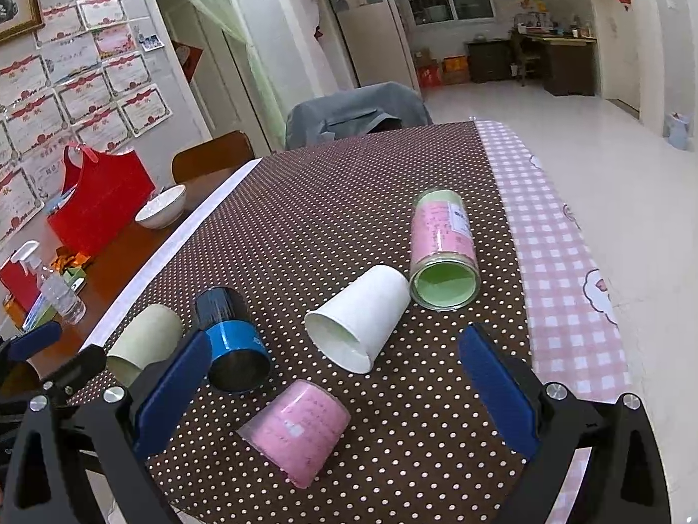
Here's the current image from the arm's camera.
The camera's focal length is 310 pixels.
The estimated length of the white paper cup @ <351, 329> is 10.5 cm.
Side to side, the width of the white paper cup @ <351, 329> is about 5.9 cm.
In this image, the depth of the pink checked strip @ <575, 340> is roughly 20.8 cm.
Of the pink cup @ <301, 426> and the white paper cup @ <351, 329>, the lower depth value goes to the pink cup.
